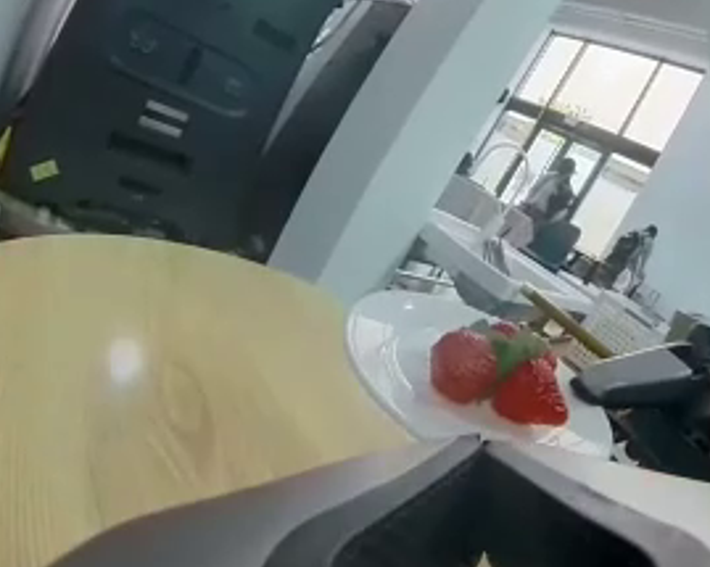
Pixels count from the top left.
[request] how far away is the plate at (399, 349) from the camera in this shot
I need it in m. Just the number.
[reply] 0.202
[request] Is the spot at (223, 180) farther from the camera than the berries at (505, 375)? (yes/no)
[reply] Yes.
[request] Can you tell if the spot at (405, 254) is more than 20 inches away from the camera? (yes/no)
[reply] Yes.
